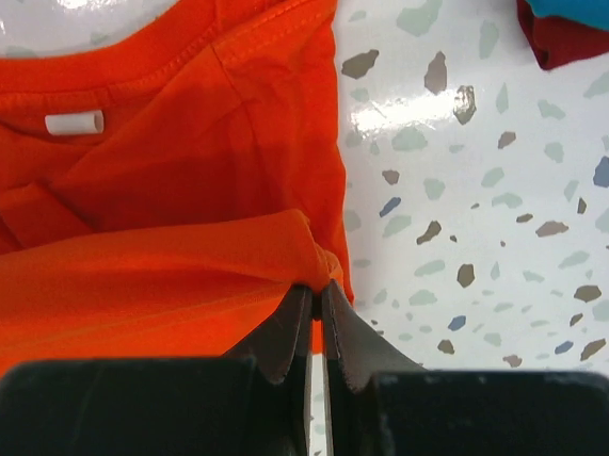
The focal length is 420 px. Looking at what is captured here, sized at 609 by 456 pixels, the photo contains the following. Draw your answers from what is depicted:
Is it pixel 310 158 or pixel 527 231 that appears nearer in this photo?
pixel 310 158

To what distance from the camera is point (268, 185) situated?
224 mm

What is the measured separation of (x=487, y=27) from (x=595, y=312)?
0.771ft

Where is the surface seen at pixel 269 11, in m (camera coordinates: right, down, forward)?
(-0.015, -0.092, 0.179)

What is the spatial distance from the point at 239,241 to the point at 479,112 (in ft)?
0.51

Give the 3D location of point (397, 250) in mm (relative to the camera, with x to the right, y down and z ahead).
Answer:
(60, 15, 270)

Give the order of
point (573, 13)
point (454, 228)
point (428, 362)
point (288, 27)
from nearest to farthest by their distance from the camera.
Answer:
point (573, 13) → point (288, 27) → point (454, 228) → point (428, 362)

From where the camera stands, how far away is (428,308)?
0.978 feet

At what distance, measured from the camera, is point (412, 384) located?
3.2 centimetres

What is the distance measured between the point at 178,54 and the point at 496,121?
0.17 metres

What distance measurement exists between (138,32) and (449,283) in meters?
0.24

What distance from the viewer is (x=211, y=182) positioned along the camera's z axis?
22.6cm

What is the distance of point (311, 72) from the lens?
20.0 cm

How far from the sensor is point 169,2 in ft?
0.63

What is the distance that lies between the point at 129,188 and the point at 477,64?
19.2 cm

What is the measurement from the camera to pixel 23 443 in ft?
0.10

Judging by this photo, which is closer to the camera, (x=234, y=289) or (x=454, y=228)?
(x=234, y=289)

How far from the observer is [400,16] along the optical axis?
19.7cm

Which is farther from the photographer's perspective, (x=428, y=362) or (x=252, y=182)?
(x=428, y=362)

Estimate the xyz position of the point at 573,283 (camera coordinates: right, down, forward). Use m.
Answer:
(0.193, 0.040, 0.290)

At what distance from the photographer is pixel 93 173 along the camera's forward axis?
0.22 meters

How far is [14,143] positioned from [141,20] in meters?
0.09

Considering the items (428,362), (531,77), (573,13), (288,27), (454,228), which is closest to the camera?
(573,13)
